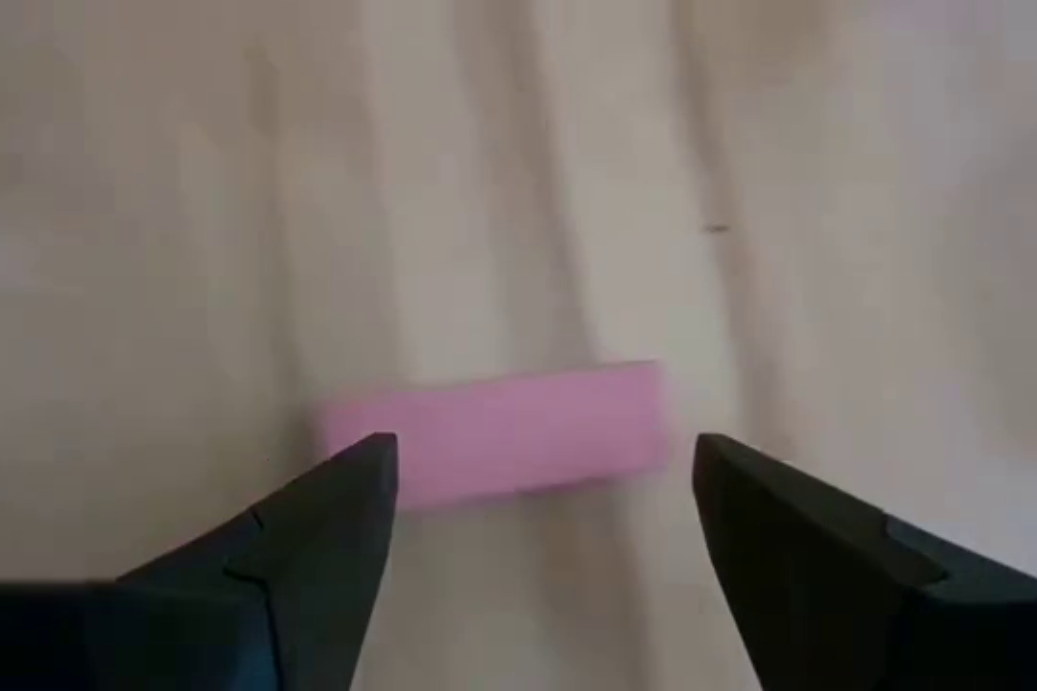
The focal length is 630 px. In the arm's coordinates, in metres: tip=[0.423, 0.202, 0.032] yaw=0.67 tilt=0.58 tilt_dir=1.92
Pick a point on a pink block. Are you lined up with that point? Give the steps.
Pink block: pixel (494, 440)
Going straight down, the gripper lands at: (508, 458)
Offset right in the picture ≈ -0.003 m
Offset up in the picture ≈ 0.004 m
Picture right, in the arm's axes = (cos(yaw), sin(yaw)) = (cos(0.67), sin(0.67)) = (0.784, 0.621)
Picture up, in the arm's axes = (-sin(yaw), cos(yaw)) = (-0.621, 0.784)
Move = offset right × picture right + offset up × picture up = -0.003 × (0.784, 0.621) + 0.004 × (-0.621, 0.784) = (-0.005, 0.001) m
Goal = tip + move = (0.423, 0.202) + (-0.005, 0.001) = (0.418, 0.203) m
Distance to move = √((-0.005)² + 0.001²) = 0.005 m
Lined up (within 0.02 m)? 0.005 < 0.02, so yes
